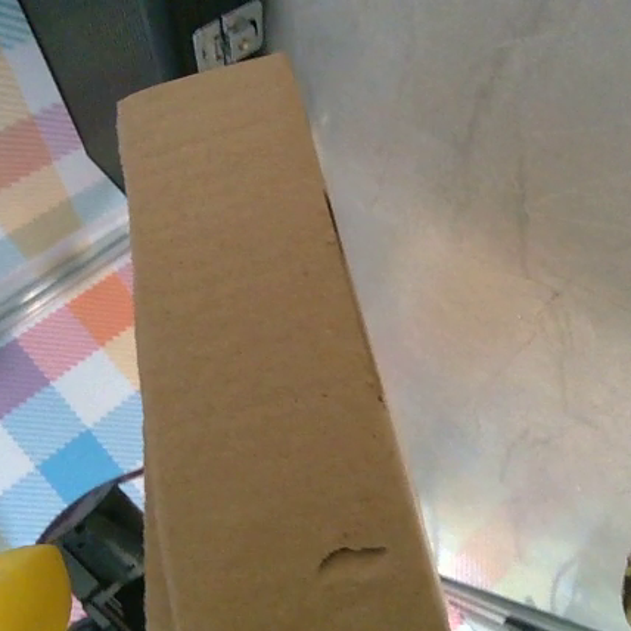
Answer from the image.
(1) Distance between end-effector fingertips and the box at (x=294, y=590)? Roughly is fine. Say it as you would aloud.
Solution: two centimetres
